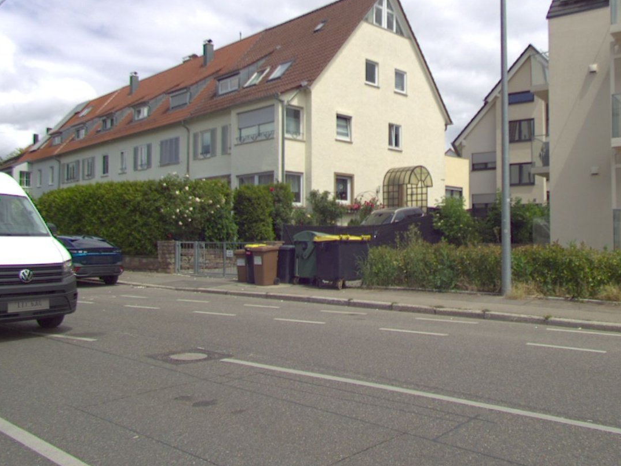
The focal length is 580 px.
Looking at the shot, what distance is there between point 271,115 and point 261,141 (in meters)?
1.27

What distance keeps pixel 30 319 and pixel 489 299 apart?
8.45 metres

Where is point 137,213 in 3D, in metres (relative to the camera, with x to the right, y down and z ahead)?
(-6.30, -0.72, 21.51)

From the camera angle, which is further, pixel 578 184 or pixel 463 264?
pixel 578 184

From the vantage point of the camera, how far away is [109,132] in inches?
1677

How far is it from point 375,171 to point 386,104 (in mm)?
3521

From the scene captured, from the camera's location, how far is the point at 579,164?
15.5 m

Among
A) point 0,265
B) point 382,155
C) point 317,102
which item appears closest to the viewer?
point 0,265

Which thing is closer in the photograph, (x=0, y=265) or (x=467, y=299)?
(x=0, y=265)

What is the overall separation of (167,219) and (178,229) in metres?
0.52

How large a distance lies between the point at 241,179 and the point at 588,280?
19059 millimetres

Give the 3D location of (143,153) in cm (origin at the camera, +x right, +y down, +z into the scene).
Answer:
(-1068, -494, 3762)

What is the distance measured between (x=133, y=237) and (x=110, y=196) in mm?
2280

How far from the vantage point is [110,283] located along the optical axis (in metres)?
18.2

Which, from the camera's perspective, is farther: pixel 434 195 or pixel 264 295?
pixel 434 195

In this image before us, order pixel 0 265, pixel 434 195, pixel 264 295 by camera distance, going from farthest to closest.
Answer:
pixel 434 195
pixel 264 295
pixel 0 265

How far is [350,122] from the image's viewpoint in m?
27.7

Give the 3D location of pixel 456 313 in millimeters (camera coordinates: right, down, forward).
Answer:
(2745, 1464, 10770)

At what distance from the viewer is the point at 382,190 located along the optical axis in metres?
29.2

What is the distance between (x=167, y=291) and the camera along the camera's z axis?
1653cm

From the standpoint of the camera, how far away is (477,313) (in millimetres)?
10527

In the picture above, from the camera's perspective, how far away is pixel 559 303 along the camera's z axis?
11.2 m

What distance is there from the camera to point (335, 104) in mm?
26932
